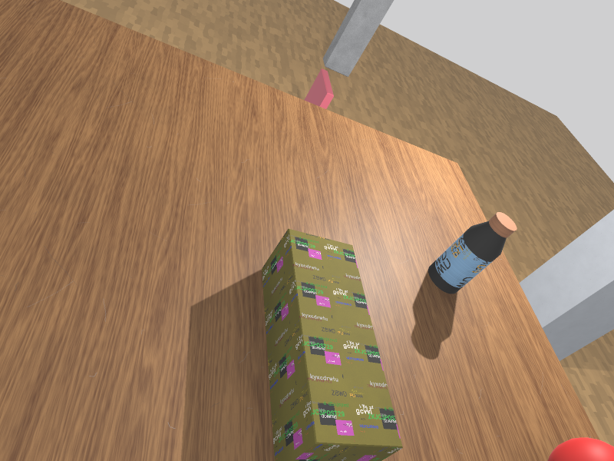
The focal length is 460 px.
### Distance of the bottle at pixel (471, 253) from the lens?
Its depth is about 55.7 cm.

### Tell me if the spot at pixel (348, 286) is nearer to the camera than 89 cm. Write 1 for yes and 0 for no.
1

### Can you tell how far the box at pixel (323, 356) is from the camera?
35.1 cm from the camera.

### Can you tell if the spot at pixel (315, 304) is more than 90 cm away from the camera? Write 1 for yes and 0 for no.
0

### What's the difference between how far the spot at pixel (128, 104) is and how far the spot at pixel (302, 343) is from the camera?
Just about 20.0 cm.

